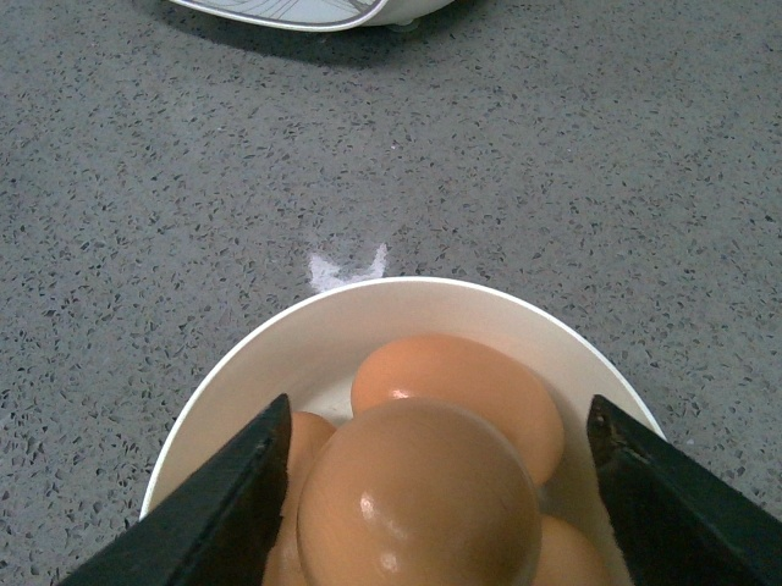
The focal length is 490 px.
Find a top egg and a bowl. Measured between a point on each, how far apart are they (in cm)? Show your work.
Top egg: at (460, 371), depth ≈ 12.0 cm
Bowl: at (306, 354), depth ≈ 12.5 cm
Difference across the image ≈ 3.9 cm
Depth difference = 12.5 - 12.0 = 0.5 cm
Distance = √(difference across the image² + depth difference²) = √(3.9² + 0.5²) = 3.9 cm
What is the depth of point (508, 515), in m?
0.07
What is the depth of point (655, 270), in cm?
17.9
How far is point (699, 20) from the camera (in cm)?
24.2
